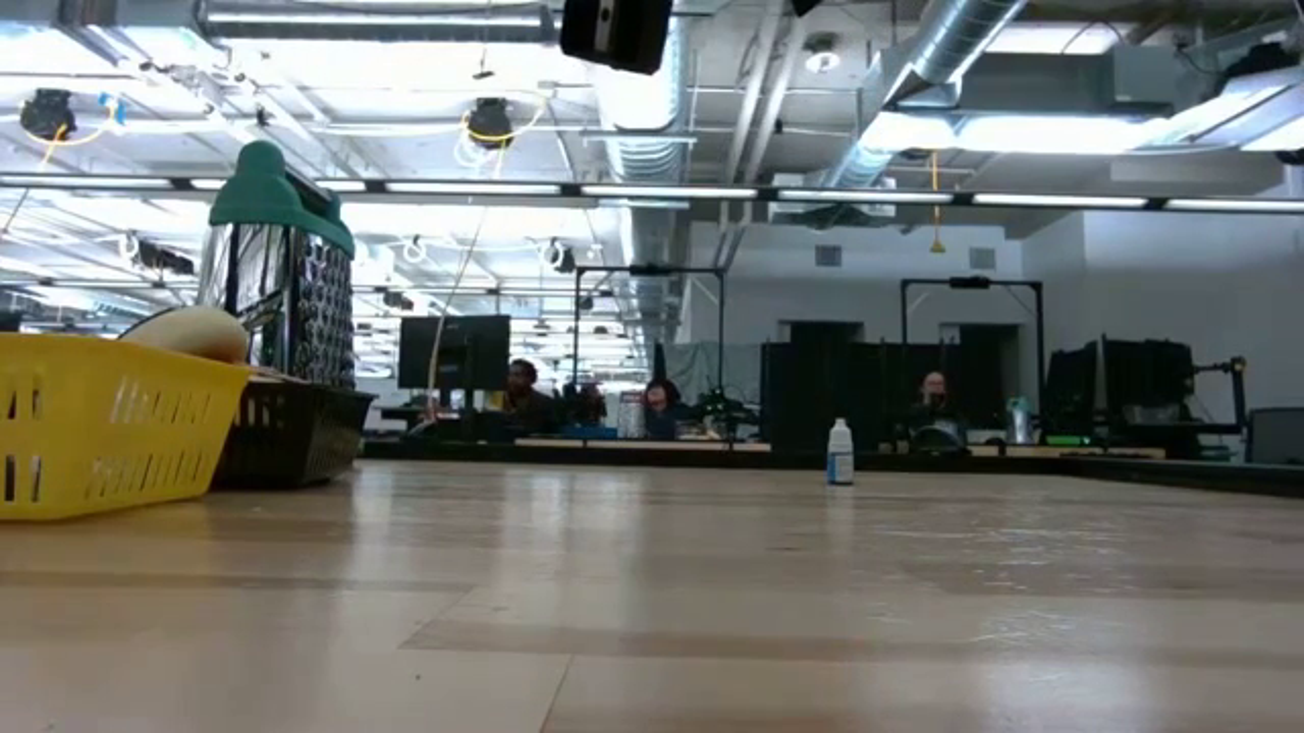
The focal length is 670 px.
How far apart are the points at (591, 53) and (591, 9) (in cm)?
3.5
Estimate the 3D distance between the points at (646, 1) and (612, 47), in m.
0.034
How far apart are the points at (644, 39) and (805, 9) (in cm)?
13.2
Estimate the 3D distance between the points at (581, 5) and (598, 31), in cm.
2.5
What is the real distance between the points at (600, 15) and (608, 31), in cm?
0.9
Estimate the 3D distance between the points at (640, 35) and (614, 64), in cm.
1.9
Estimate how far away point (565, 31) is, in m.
0.315
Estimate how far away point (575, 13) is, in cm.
31.5
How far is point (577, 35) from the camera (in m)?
0.321
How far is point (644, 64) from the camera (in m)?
0.286
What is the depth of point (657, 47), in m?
0.287
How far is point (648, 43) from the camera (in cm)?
28.3
